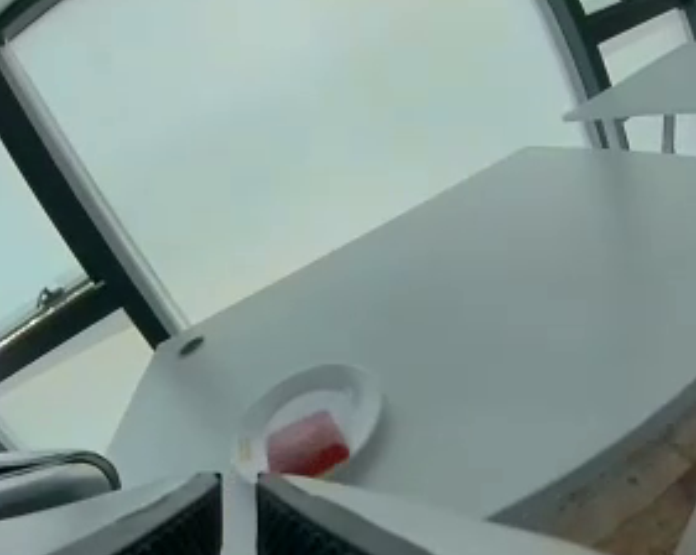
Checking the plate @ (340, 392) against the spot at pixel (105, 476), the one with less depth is the spot at pixel (105, 476).
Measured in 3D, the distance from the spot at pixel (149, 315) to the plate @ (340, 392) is 0.794 m.
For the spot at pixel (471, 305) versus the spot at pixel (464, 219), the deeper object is the spot at pixel (464, 219).
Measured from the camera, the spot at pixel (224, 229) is 1.024 m away.
